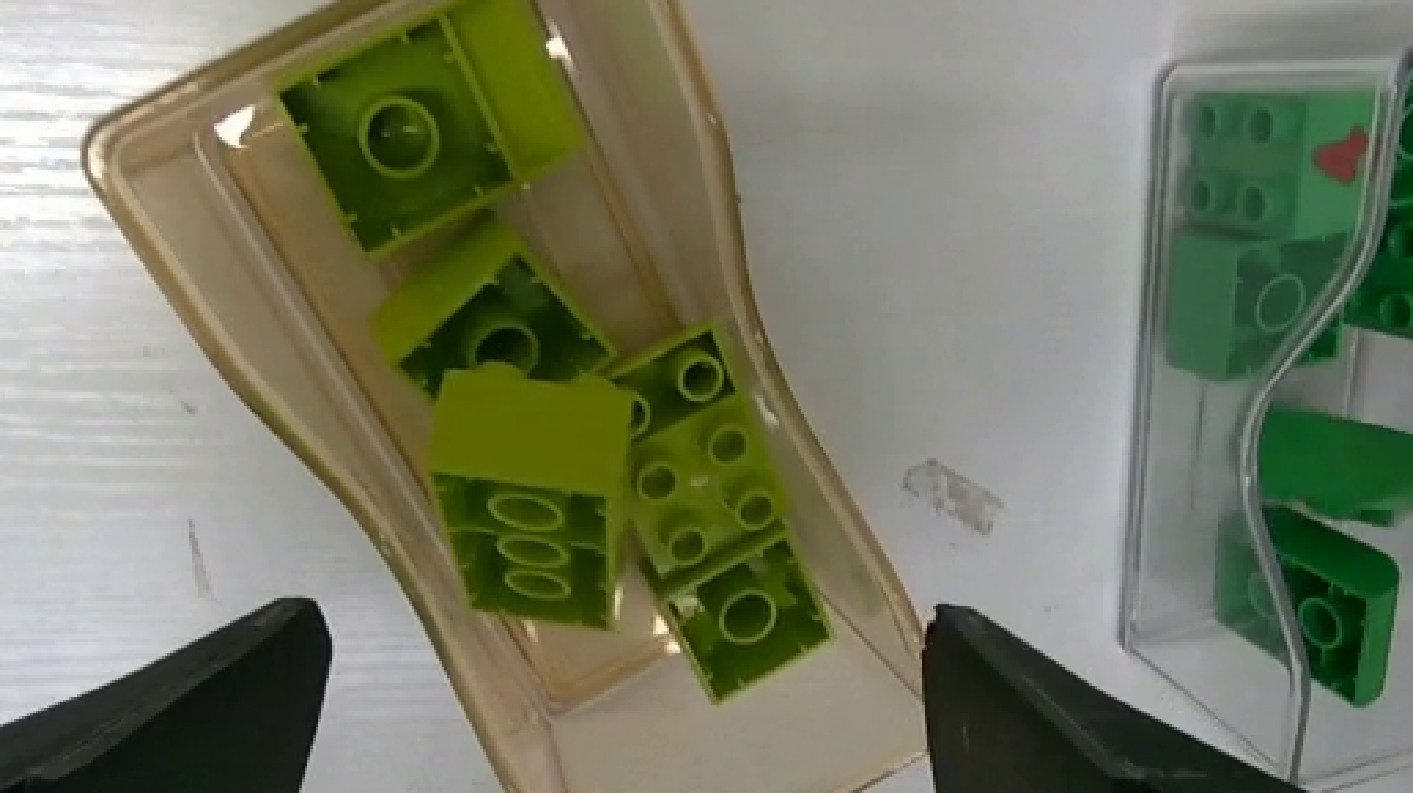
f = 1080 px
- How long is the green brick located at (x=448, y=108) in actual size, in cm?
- My estimate is 4.4 centimetres.
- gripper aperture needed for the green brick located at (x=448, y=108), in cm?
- 3.0 centimetres
